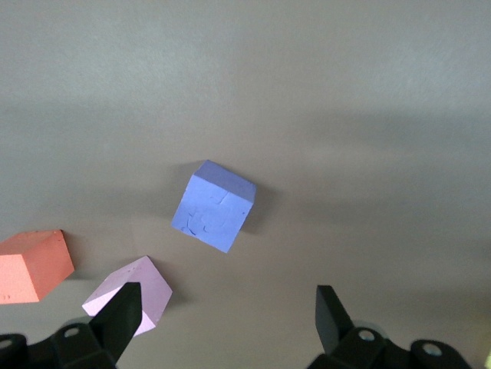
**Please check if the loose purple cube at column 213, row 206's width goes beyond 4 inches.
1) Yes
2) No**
2)

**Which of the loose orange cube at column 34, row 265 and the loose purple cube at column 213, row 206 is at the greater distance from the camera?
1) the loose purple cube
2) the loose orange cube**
2)

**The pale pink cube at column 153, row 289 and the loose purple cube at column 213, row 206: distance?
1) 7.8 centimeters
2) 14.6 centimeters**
2)

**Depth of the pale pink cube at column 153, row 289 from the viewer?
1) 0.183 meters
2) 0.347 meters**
2)

